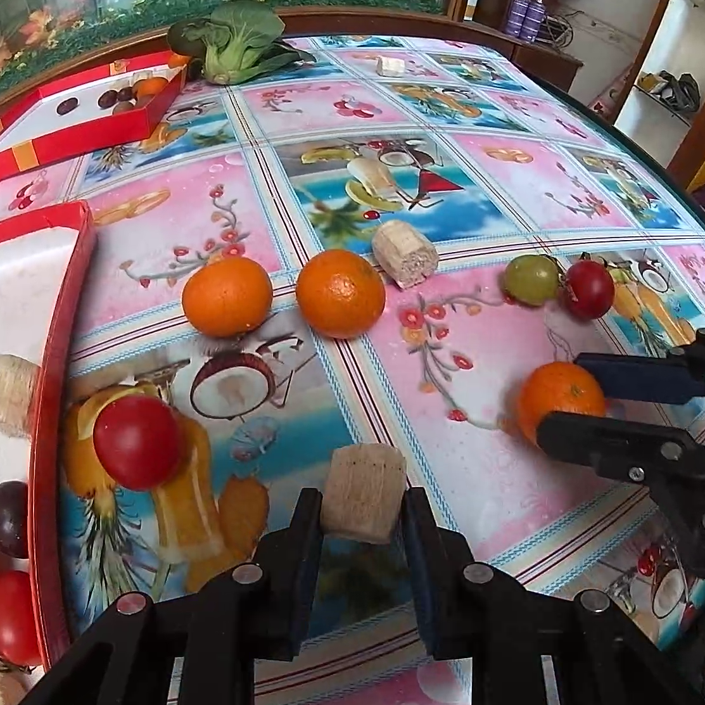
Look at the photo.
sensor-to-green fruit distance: 0.166m
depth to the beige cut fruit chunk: 0.106m
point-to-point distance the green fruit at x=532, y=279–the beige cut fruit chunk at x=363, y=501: 0.131m
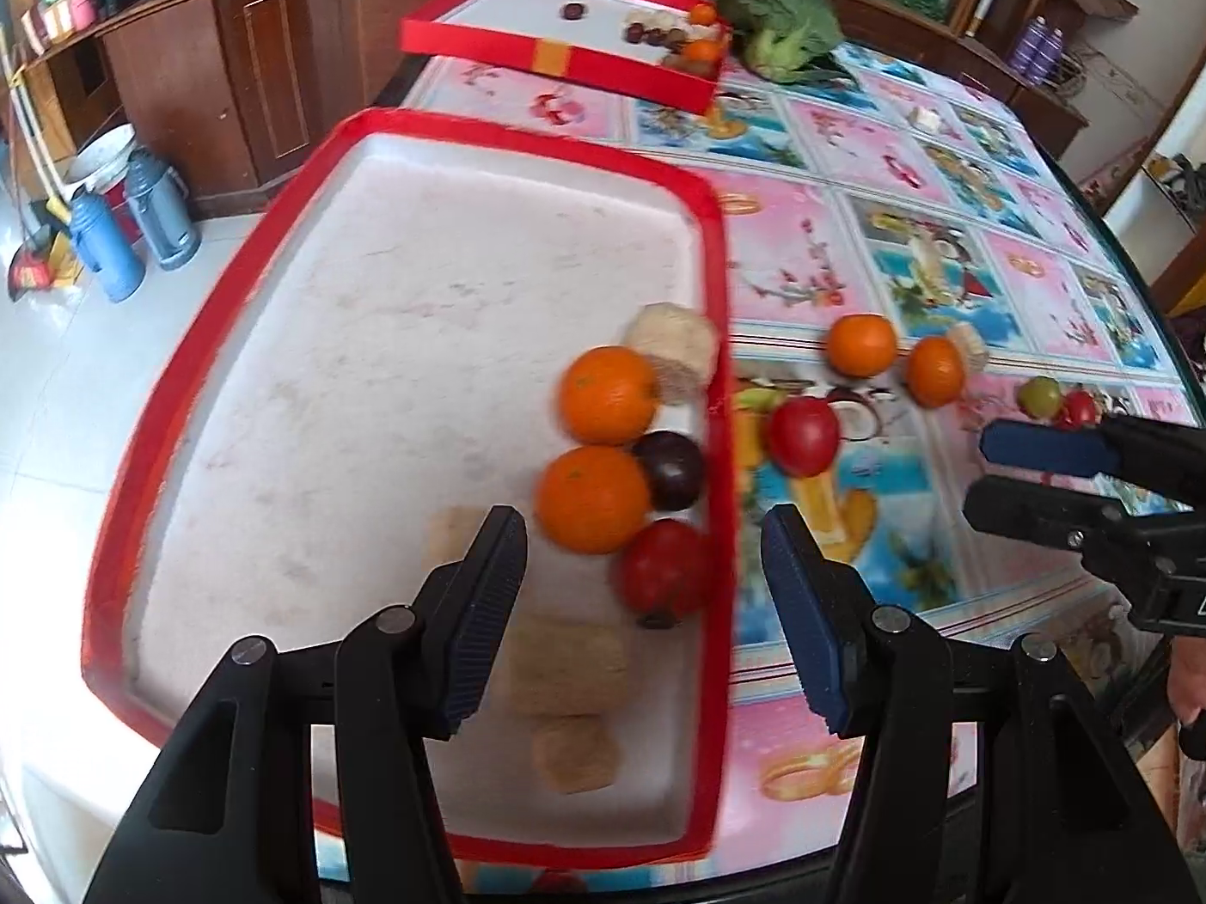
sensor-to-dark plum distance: 0.176m
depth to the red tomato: 0.151m
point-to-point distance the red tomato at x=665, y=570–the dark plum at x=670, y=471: 0.036m
